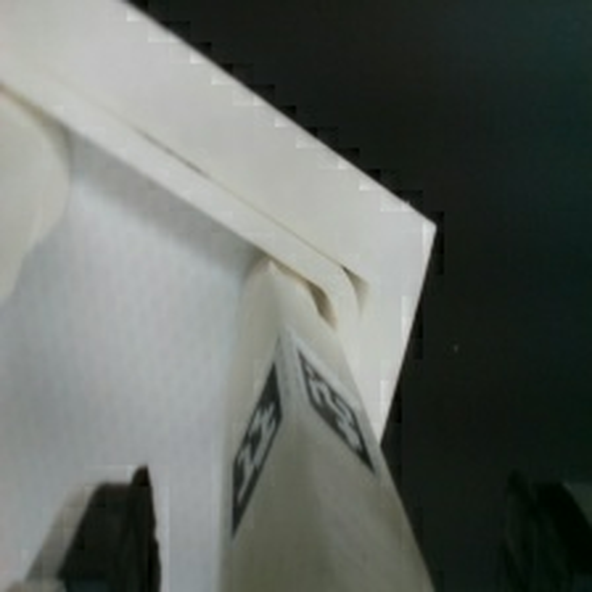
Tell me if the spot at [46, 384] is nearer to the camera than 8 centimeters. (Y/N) N
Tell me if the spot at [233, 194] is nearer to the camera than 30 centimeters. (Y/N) Y
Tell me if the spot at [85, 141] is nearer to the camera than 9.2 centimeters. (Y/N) N
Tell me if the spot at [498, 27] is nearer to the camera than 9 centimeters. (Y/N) N
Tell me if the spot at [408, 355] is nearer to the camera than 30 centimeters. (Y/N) Y
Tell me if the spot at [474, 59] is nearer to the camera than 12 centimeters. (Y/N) N
